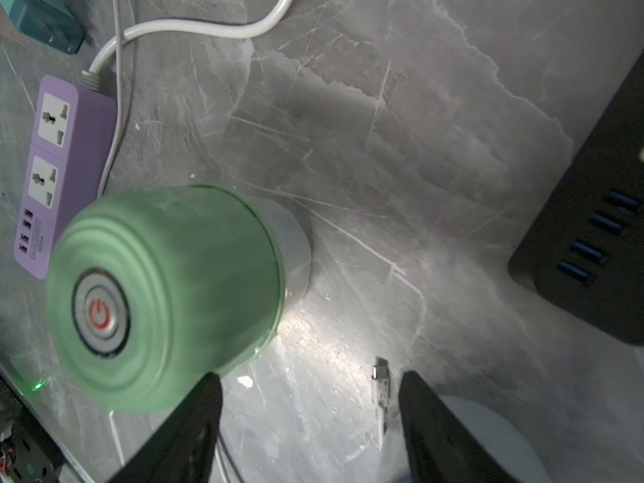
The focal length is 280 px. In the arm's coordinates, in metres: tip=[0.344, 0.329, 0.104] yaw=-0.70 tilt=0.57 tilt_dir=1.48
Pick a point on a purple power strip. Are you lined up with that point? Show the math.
Purple power strip: at (74, 114)
Spot straight below the gripper: (351, 312)
Error right in the image: about -0.211 m
Error up in the image: about 0.133 m
Image right, in the arm's axes = (cos(yaw), sin(yaw)) = (cos(-0.70), sin(-0.70)) = (0.765, -0.644)
Image up, in the arm's axes = (-sin(yaw), cos(yaw)) = (0.644, 0.765)
Move = error right * image right + error up * image up = -0.211 * (0.765, -0.644) + 0.133 * (0.644, 0.765) = (-0.076, 0.238) m
New position = tip + move = (0.344, 0.329) + (-0.076, 0.238) = (0.268, 0.567) m
Length of the move = sqrt((-0.076)^2 + 0.238^2) = 0.250 m
Lined up (within 0.02 m)? 0.250 >= 0.02, so no
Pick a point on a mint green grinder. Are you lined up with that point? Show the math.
Mint green grinder: at (168, 290)
Spot straight below the gripper: (351, 312)
Error right in the image: about -0.038 m
Error up in the image: about 0.032 m
Image right, in the arm's axes = (cos(yaw), sin(yaw)) = (cos(-0.70), sin(-0.70)) = (0.765, -0.644)
Image up, in the arm's axes = (-sin(yaw), cos(yaw)) = (0.644, 0.765)
Move = error right * image right + error up * image up = -0.038 * (0.765, -0.644) + 0.032 * (0.644, 0.765) = (-0.008, 0.049) m
New position = tip + move = (0.344, 0.329) + (-0.008, 0.049) = (0.336, 0.378) m
Length of the move = sqrt((-0.008)^2 + 0.049^2) = 0.050 m
Lined up (within 0.02 m)? 0.050 >= 0.02, so no
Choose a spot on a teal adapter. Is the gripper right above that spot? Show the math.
Teal adapter: at (39, 14)
Spot straight below the gripper: (351, 312)
Error right in the image: about -0.245 m
Error up in the image: about 0.210 m
Image right, in the arm's axes = (cos(yaw), sin(yaw)) = (cos(-0.70), sin(-0.70)) = (0.765, -0.644)
Image up, in the arm's axes = (-sin(yaw), cos(yaw)) = (0.644, 0.765)
Move = error right * image right + error up * image up = -0.245 * (0.765, -0.644) + 0.210 * (0.644, 0.765) = (-0.052, 0.318) m
New position = tip + move = (0.344, 0.329) + (-0.052, 0.318) = (0.292, 0.647) m
Length of the move = sqrt((-0.052)^2 + 0.318^2) = 0.322 m
Lined up (within 0.02 m)? 0.322 >= 0.02, so no
